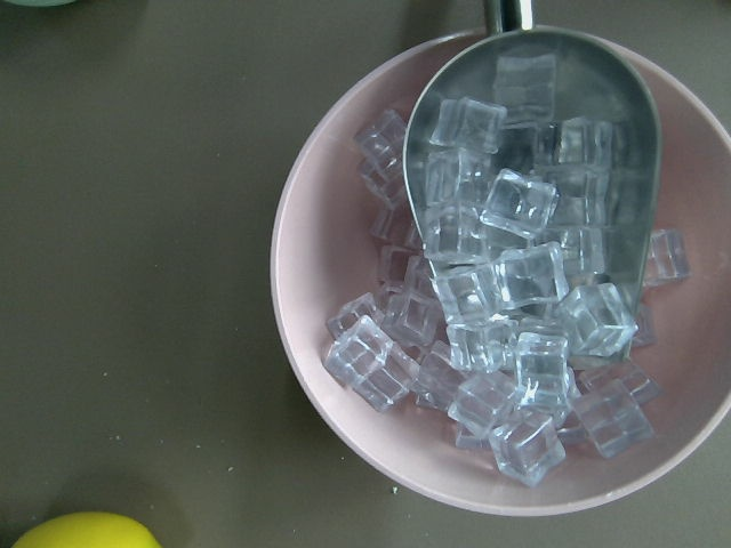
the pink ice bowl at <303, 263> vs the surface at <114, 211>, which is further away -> My answer is the surface at <114, 211>.
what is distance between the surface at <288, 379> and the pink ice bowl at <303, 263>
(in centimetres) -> approx 10.2 centimetres
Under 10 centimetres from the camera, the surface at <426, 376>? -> nope
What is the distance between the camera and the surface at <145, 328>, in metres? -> I'd say 0.328 metres.
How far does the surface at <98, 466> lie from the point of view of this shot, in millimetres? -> I'd say 325 millimetres.
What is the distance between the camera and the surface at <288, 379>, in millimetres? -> I'd estimate 318 millimetres.
